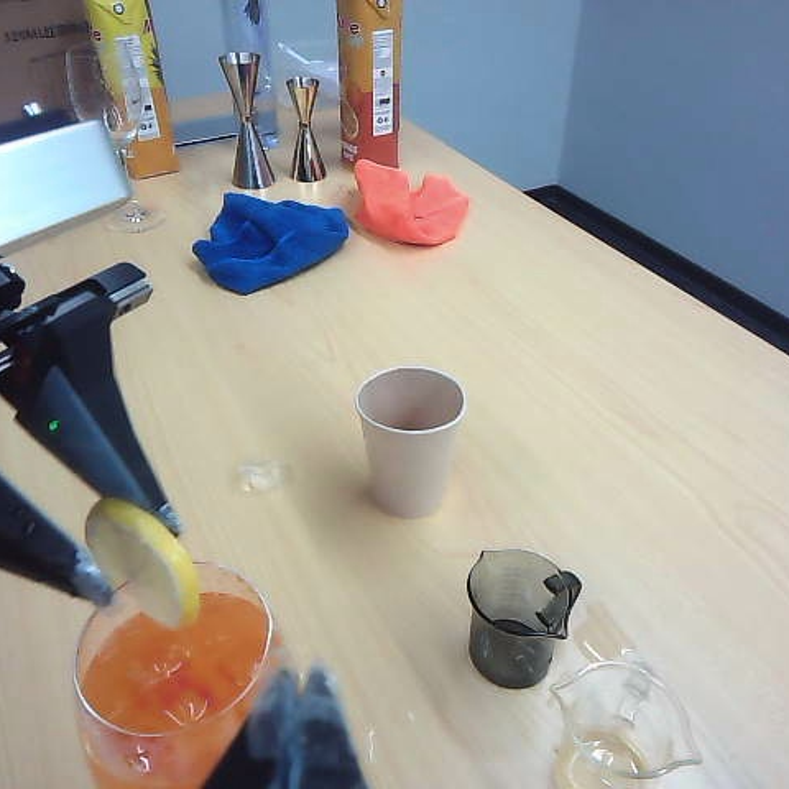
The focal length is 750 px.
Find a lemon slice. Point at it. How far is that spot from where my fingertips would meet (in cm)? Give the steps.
Where the fingertips would meet: pixel (302, 682), depth ~ 9.6 cm
Lemon slice: pixel (147, 564), depth ~ 25.1 cm
Ahead = object depth - fingertip depth = 25.1 - 9.6 = 15.5 cm
Right of the fingertips ~ -6.7 cm
Down from the fingertips ~ 2.1 cm
Total distance = sqrt(ahead**2 + right**2 + down**2) = sqrt(15.5**2 + (-6.7)**2 + 2.1**2) = 17.0 cm
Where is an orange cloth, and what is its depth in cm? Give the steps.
Pixel: (411, 201)
Edge pixels: (358, 196), (465, 219)
Size in the image = sqrt((465 - 358)**2 + (219 - 196)**2) = 109 px
Physical size ~ 13.4 cm
Distance from the camera = focal length * physical size / size in the image = 750 * 13.4 / 109 = 92.2 cm
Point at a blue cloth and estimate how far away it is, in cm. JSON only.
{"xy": [268, 239], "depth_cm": 84.5}
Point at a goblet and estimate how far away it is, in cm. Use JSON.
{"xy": [168, 674], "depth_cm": 25.9}
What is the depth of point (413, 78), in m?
2.264
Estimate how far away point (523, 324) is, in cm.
75.1
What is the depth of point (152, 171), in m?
1.053
